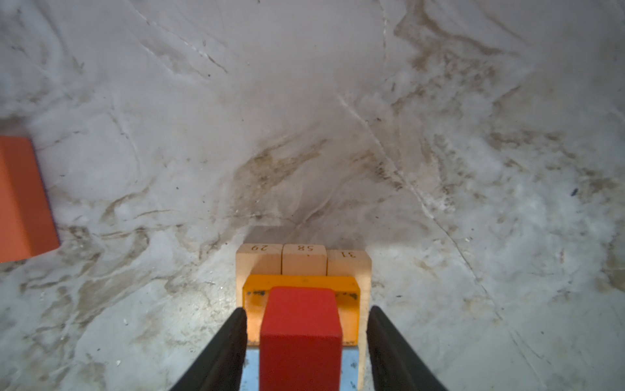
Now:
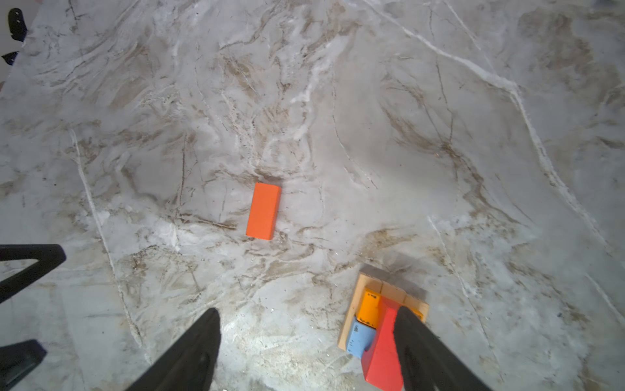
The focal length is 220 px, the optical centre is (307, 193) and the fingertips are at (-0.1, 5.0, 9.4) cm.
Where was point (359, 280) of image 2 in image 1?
[238, 265]
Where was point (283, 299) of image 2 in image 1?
[129, 339]
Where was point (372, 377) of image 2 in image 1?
out of view
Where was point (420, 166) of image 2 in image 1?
out of view
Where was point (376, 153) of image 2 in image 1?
out of view
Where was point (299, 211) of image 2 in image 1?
[89, 175]
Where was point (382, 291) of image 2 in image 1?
[283, 269]
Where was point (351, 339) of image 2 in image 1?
[243, 380]
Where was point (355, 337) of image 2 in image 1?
[248, 374]
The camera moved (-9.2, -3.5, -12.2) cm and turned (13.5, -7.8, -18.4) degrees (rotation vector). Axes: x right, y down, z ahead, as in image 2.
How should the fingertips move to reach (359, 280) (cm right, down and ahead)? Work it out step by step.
In image 1: (238, 265)
Lens distortion: small
Corrected for the turn = (238, 265) rotated by (-13.5, 7.8, 18.4) degrees = (236, 299)
Shift in x = 236 - 359 = -123 px
Pixels from centre = 236 - 307 = -71 px
Depth = (focal length * move right - pixels from centre * move ahead) / shift = (220 * (-9.2) - (-71) * (-12.2)) / (-123) = (-2024 - 866.2) / (-123) = -2890.2 / (-123) = 23.5 cm
Right of the camera: about 5.5 cm
Down from the camera: about 8.7 cm
From the fingertips = (right, down, depth) - fingertips = (5.5, 8.7, 23.5) - (-0.1, 5.0, 9.4) = (5.6, 3.7, 14.1) cm
Between the fingers? no
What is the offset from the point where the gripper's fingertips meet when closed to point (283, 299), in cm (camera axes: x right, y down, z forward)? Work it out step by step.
In image 1: (129, 339)
Lens distortion: small
Corrected for the turn = (129, 339) rotated by (-13.5, 7.8, 18.4) degrees = (105, 335)
Shift in x = 105 - 283 = -178 px
Pixels from centre = 105 - 307 = -202 px
Depth = (focal length * move right - pixels from centre * move ahead) / shift = (220 * (-9.2) - (-202) * (-12.2)) / (-178) = (-2024 - 2464.4) / (-178) = -4488.4 / (-178) = 25.2 cm
Right of the camera: about -2.8 cm
Down from the camera: about 11.3 cm
From the fingertips = (right, down, depth) - fingertips = (-2.8, 11.3, 25.2) - (-0.1, 5.0, 9.4) = (-2.7, 6.3, 15.8) cm
Between the fingers? no
